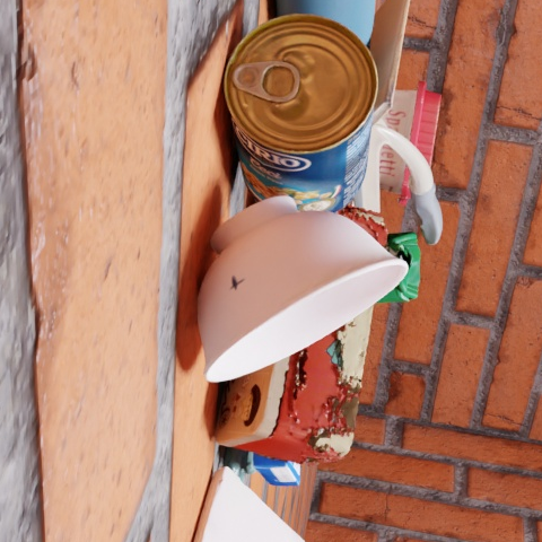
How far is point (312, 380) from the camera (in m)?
0.645
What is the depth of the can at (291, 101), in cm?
55.6
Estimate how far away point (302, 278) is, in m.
0.505
